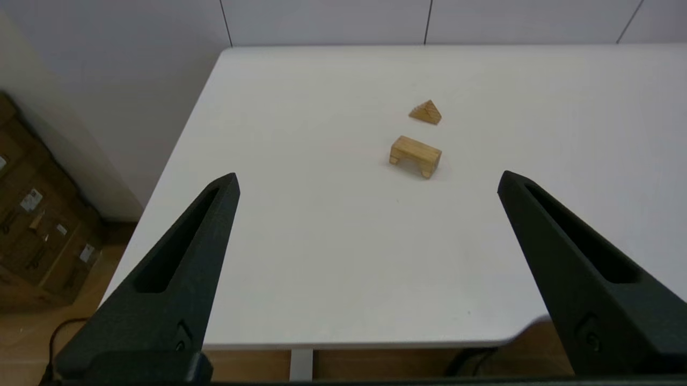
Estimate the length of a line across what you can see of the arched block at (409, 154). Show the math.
Real span ≈ 6.4 cm
Opposite edges: (391, 147), (436, 165)
Span in pixels = √((436 - 391)² + (165 - 147)²) = 48 px
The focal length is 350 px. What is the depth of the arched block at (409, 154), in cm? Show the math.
Depth = focal length × real span / span in pixels = 350 × 6.4 / 48 = 46.7 cm
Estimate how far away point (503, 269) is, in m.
0.373
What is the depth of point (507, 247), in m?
0.390
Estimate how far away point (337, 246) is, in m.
0.389
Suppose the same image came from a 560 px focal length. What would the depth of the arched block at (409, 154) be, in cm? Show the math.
Depth = focal length × real span / span in pixels = 560 × 6.4 / 48 = 74.7 cm
